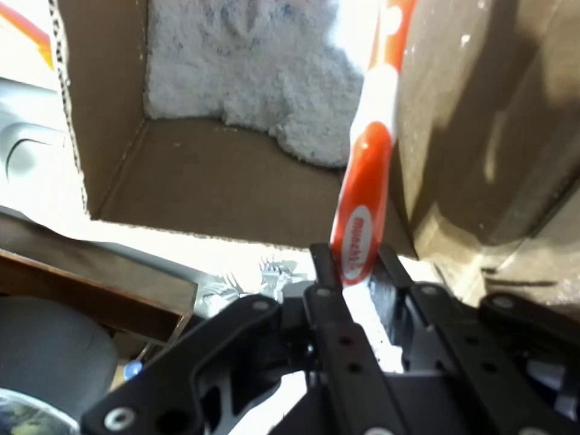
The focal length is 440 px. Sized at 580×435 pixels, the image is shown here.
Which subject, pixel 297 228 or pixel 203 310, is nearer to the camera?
pixel 297 228

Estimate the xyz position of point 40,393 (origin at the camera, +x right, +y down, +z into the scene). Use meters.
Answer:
(-0.234, 0.166, 0.407)

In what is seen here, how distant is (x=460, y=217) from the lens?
176 mm

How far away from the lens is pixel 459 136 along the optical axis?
0.183 metres

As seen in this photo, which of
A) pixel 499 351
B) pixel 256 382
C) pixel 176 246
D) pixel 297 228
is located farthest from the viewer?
pixel 176 246

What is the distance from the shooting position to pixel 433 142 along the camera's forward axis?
0.206m

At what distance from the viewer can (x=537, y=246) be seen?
0.147 m

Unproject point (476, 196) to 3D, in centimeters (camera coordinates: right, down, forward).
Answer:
(6.9, -0.8, 16.6)

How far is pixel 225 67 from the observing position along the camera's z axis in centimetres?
29.0

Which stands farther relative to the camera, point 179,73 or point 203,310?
point 203,310

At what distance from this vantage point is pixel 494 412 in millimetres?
77

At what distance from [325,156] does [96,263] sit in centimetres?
35.0

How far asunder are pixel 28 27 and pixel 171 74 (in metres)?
0.184

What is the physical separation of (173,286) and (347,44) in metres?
0.357

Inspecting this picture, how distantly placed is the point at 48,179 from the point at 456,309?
1.456 feet

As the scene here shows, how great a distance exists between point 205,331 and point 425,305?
2.33 inches

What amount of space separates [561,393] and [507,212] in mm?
59

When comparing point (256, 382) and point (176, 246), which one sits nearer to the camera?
point (256, 382)

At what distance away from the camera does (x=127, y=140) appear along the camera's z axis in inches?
9.58

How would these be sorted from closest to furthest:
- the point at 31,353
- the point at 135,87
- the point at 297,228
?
the point at 297,228 < the point at 135,87 < the point at 31,353

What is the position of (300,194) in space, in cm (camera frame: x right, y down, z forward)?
(0.5, -1.2, 23.5)

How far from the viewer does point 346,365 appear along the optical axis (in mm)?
90

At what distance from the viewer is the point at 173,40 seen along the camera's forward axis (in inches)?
10.94
